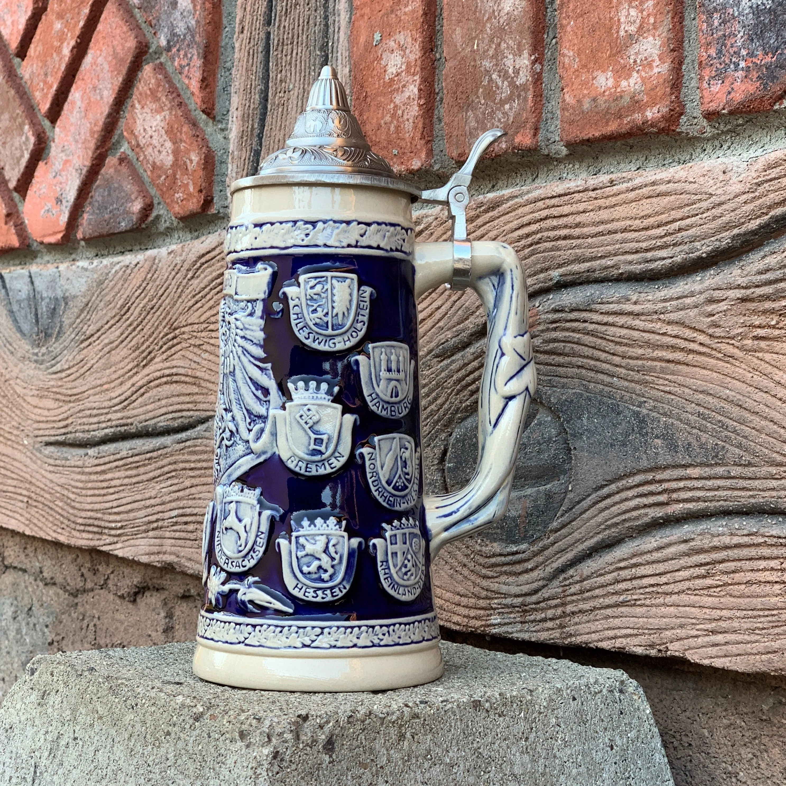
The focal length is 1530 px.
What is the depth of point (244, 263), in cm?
62.4
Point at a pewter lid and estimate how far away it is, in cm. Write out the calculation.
Position in the image: (327, 147)
Endpoints: (288, 141), (420, 191)
Span in pixels = sqrt((420 - 288)^2 + (191 - 141)^2) = 141 px
True span ≈ 5.8 cm
Depth = focal length * true span / span in pixels = 1530 * 5.8 / 141 = 62.9 cm
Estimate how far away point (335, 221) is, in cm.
61.4
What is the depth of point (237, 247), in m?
0.629
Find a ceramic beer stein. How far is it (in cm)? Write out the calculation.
Position in the image: (344, 415)
Endpoints: (321, 688), (335, 75)
Span in pixels = sqrt((335 - 321)^2 + (688 - 75)^2) = 613 px
True span ≈ 24.6 cm
Depth = focal length * true span / span in pixels = 1530 * 24.6 / 613 = 61.4 cm
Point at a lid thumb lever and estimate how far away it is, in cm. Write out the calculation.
Position in the image: (460, 208)
Endpoints: (452, 288), (480, 136)
Span in pixels = sqrt((480 - 452)^2 + (288 - 136)^2) = 155 px
True span ≈ 6.4 cm
Depth = focal length * true span / span in pixels = 1530 * 6.4 / 155 = 63.2 cm
